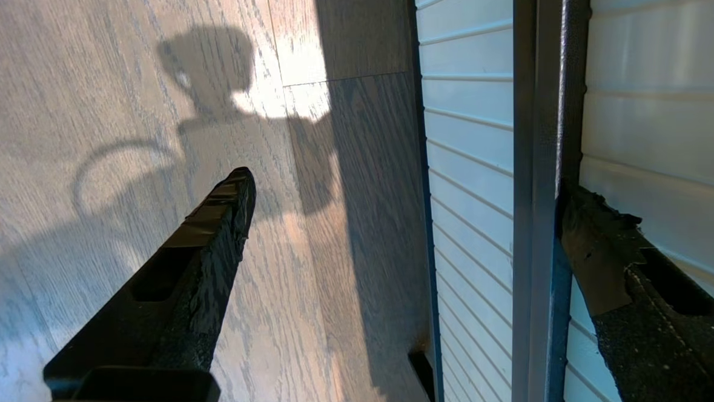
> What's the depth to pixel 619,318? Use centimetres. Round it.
About 9 cm from the camera.
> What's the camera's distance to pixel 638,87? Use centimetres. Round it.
11 cm.
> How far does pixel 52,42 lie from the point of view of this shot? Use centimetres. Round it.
The camera is 33 cm from pixel 52,42.
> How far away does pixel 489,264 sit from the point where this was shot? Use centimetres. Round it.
Depth: 21 cm.
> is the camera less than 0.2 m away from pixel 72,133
No.
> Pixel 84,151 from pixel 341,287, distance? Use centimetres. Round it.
About 28 cm apart.
